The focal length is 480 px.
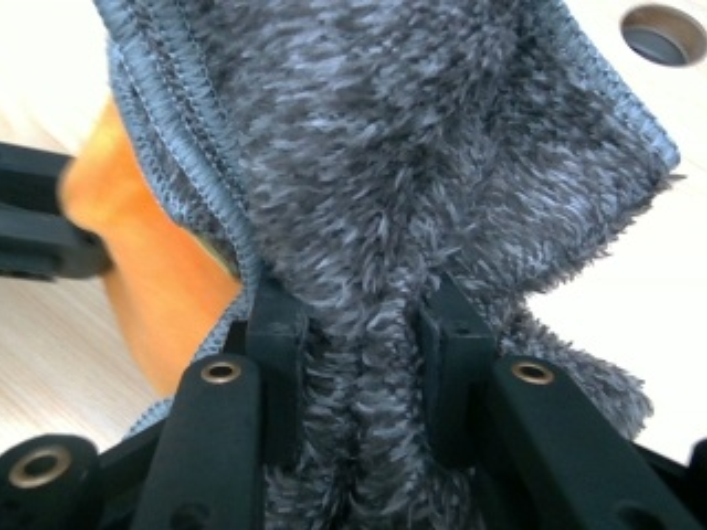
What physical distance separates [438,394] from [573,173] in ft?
0.176

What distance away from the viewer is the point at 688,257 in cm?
24.3

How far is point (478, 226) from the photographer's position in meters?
0.103

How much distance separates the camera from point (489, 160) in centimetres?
9.9

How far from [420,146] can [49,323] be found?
0.192 m

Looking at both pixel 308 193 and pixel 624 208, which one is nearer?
pixel 308 193

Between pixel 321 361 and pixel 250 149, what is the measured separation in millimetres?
38

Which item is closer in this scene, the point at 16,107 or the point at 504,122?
the point at 504,122

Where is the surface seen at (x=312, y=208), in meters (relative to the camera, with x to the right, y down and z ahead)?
(-0.007, -0.009, 0.080)

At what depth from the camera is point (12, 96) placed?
0.244m

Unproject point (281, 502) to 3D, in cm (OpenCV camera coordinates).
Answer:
(-1.2, 4.1, 8.1)

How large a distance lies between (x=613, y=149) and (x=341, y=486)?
0.082 meters

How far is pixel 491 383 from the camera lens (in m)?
0.072

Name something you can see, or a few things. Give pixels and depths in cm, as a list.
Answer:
- orange toy (162, 274): 10.7 cm
- grey cloth (361, 365): 8.4 cm

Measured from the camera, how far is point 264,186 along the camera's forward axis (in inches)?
3.11

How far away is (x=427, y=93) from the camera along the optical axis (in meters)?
0.080

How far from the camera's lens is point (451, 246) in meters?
0.096
